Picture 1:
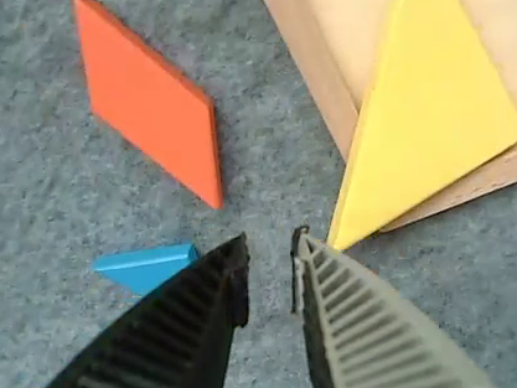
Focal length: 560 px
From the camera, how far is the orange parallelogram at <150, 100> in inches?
6.4 in.
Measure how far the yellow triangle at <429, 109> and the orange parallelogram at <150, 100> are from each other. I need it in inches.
3.2 in.
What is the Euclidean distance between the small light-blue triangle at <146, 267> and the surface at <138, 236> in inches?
0.5 in.
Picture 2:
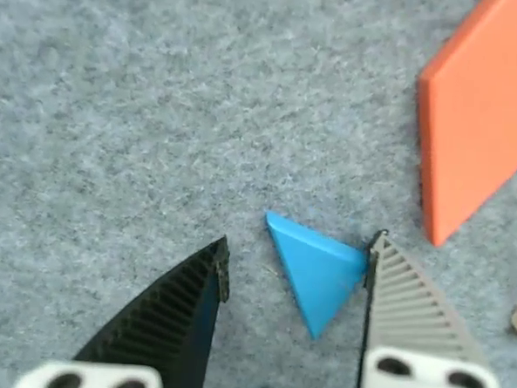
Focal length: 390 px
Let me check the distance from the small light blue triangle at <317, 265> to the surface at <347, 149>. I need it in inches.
1.4 in.
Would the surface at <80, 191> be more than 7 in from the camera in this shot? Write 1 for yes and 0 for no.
0
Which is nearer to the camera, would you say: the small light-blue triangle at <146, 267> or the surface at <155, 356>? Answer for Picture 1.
The surface at <155, 356>.
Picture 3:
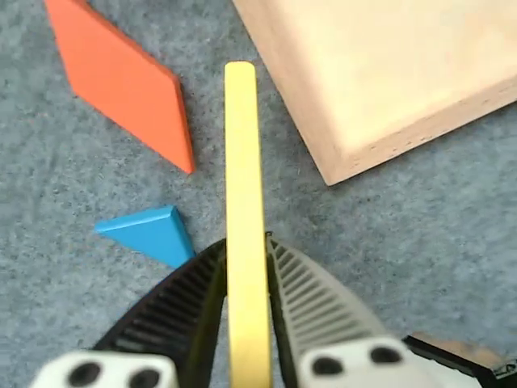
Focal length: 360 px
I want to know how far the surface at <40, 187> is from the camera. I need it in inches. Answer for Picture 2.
4.7 in.
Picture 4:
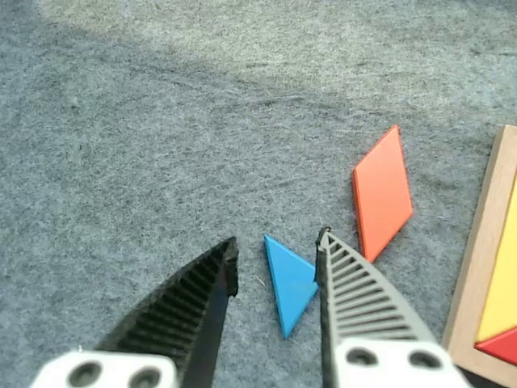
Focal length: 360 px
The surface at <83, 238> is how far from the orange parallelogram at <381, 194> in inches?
5.9 in.
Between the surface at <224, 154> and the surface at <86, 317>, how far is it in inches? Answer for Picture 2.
3.1 in.
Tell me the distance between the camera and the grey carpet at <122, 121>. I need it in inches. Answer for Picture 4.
8.1 in.
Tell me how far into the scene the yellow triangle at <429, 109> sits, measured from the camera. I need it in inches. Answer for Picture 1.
6.1 in.
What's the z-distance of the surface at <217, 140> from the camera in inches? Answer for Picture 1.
7.0 in.
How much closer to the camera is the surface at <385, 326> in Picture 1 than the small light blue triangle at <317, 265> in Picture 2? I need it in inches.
1.0 in.
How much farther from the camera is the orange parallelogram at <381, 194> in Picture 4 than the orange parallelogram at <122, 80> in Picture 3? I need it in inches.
2.2 in.
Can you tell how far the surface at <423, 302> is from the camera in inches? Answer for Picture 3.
6.9 in.
